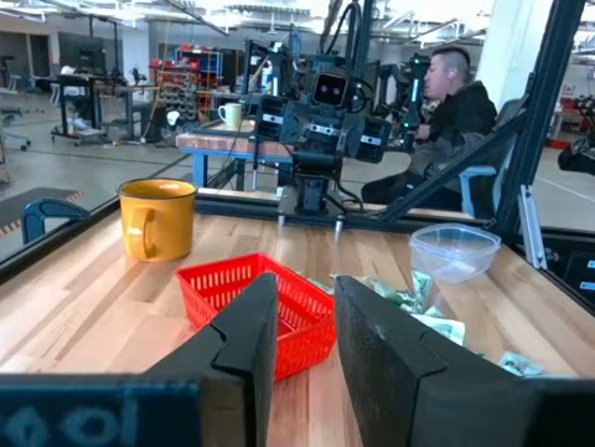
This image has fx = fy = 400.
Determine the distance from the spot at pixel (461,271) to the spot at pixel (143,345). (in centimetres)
45 cm
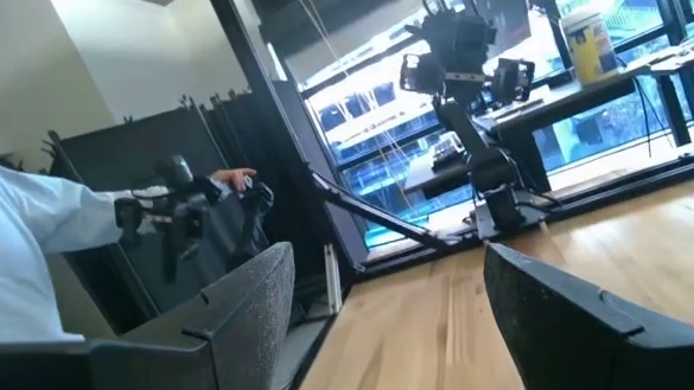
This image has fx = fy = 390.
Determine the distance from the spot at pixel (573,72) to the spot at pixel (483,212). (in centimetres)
66 cm
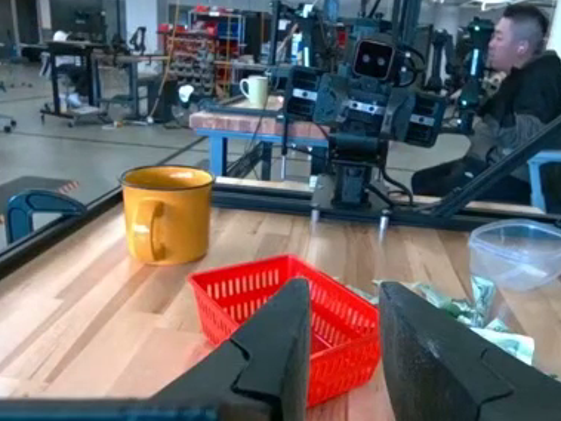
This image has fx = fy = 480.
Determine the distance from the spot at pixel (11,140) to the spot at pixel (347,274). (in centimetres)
461 cm
